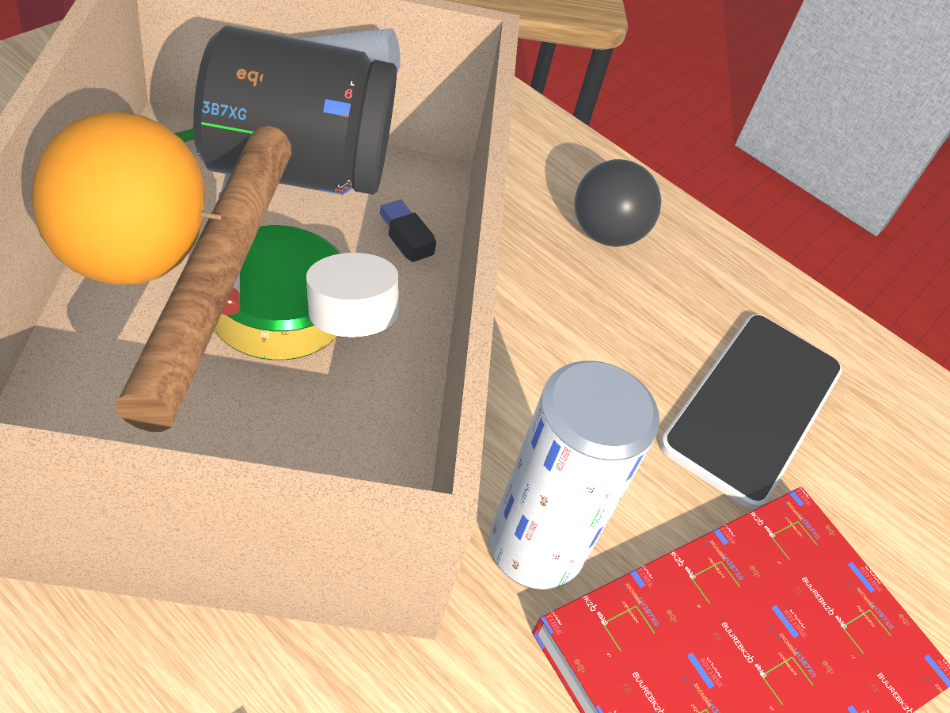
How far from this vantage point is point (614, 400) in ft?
1.36

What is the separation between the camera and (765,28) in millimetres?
2335

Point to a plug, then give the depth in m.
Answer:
(408, 231), 0.627 m

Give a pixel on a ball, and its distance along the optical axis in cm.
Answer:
(617, 203), 63.4 cm

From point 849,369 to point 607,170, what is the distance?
212 millimetres

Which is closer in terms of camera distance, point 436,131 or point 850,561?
point 850,561

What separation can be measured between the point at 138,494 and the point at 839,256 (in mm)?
1691

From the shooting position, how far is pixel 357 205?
65.6 cm

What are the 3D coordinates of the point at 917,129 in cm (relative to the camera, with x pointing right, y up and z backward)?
(80.2, 41.1, -172.3)

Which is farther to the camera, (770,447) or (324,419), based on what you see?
(770,447)

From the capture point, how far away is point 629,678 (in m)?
0.46

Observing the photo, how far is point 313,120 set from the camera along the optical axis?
53.0 centimetres

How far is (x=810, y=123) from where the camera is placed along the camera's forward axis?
6.098 feet

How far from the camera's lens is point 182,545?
417mm

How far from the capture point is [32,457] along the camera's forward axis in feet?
1.22

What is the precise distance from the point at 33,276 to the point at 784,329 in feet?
1.54

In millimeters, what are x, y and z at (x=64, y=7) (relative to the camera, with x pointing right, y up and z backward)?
(-660, 561, -1531)

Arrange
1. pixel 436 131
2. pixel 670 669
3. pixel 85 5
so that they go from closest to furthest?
pixel 670 669 → pixel 85 5 → pixel 436 131

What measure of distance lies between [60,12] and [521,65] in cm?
92.7
